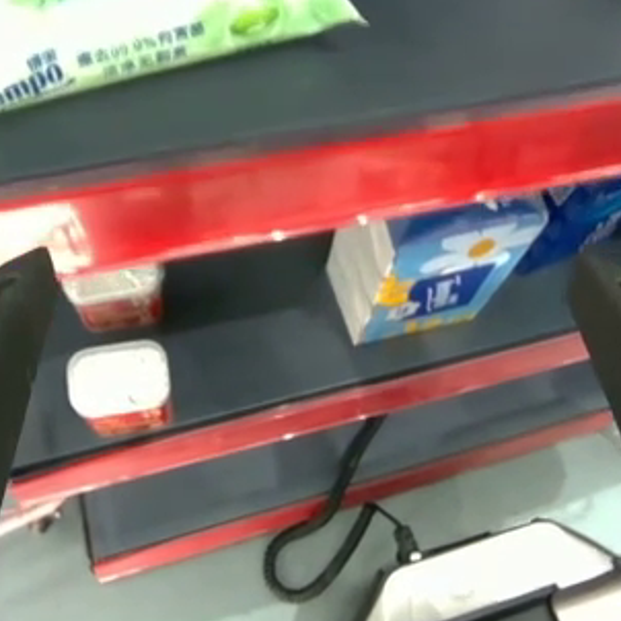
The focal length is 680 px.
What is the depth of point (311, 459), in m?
1.046
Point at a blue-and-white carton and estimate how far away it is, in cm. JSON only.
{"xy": [434, 276], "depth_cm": 58.8}
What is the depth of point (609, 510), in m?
1.188
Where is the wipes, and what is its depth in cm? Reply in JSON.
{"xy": [103, 17], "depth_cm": 25.8}
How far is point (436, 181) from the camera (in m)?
0.311
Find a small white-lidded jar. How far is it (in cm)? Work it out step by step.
Location: (116, 381)
Endpoints: (68, 397), (169, 380)
Apparent size = sqrt((169 - 68)**2 + (397 - 380)**2) = 102 px
Real size ~ 8.7 cm
Distance = focal length * real size / apparent size = 680 * 8.7 / 102 = 58.0 cm
